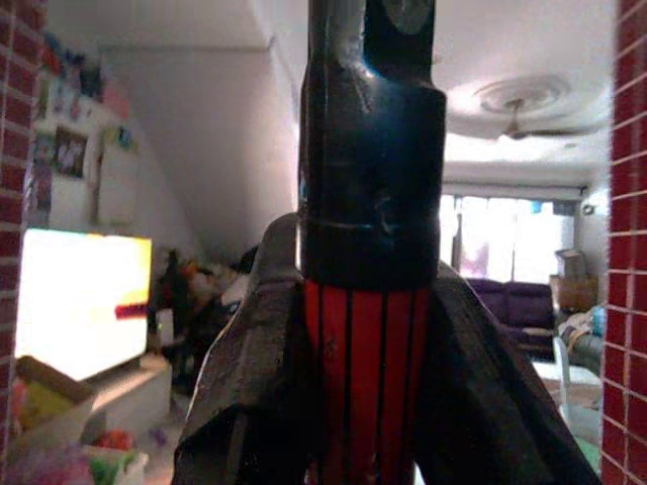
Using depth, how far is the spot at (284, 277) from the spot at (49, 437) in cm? 114.0 centimetres
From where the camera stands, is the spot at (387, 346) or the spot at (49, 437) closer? the spot at (387, 346)
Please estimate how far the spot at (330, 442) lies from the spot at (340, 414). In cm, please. 0.6 centimetres
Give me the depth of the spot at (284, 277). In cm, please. 7.0 centimetres
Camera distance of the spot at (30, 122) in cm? 61.2 centimetres
